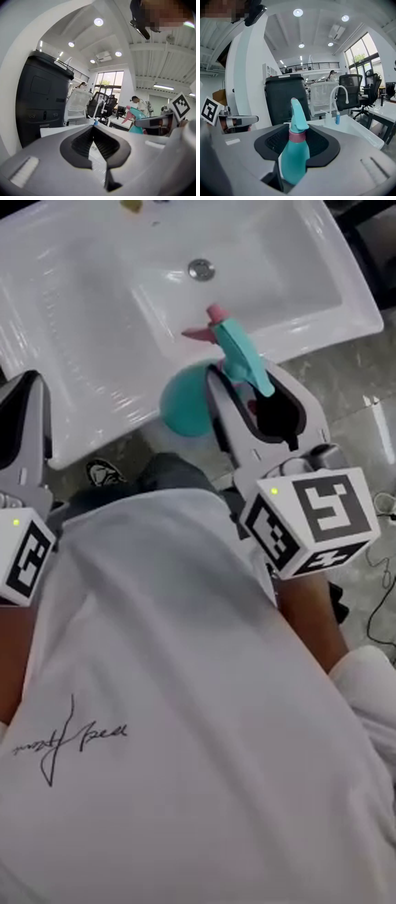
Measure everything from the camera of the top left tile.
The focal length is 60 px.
**Question:** Of the two, the spray bottle at pixel (138,115) and point (75,89), which is closest to the camera?
[A] point (75,89)
[B] the spray bottle at pixel (138,115)
**Answer:** [B] the spray bottle at pixel (138,115)

**Question:** please estimate depth for point (44,92)
[A] 8.8 in
[B] 13.9 in
**Answer:** [B] 13.9 in

**Question:** In this image, which is closer: point (144,80) or point (90,141)?
[A] point (144,80)
[B] point (90,141)
**Answer:** [B] point (90,141)

**Question:** Depth to point (59,54), please.
[A] 153.3 in
[B] 75.8 in
**Answer:** [A] 153.3 in

**Question:** Pick the nearer of point (80,92) and point (136,70).
[A] point (136,70)
[B] point (80,92)
**Answer:** [B] point (80,92)

**Question:** How far would I have to move to get from point (80,92) to the spray bottle at pixel (138,115) in a straight line?
[A] 15.5 in
[B] 60.6 in
[C] 30.7 in
[D] 7.9 in
**Answer:** [C] 30.7 in

**Question:** Between point (90,141) and point (59,54), what's the distance?
[A] 260.2 in
[B] 131.7 in
**Answer:** [A] 260.2 in

